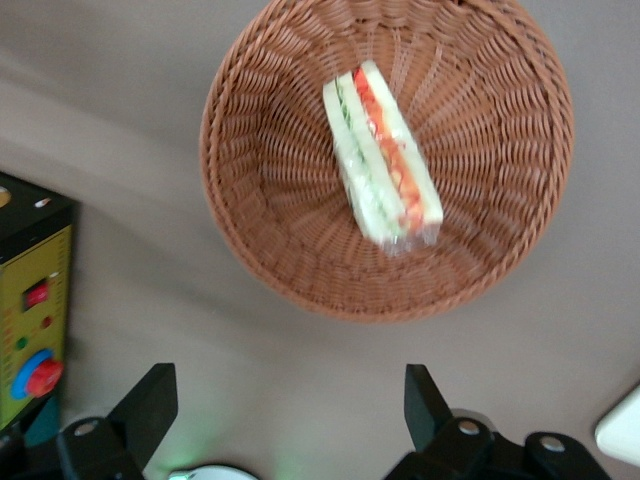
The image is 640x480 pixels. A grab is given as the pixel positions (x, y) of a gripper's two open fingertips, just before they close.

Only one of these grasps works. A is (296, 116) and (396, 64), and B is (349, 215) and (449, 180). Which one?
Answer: B

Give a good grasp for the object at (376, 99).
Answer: [[344, 217], [451, 174]]

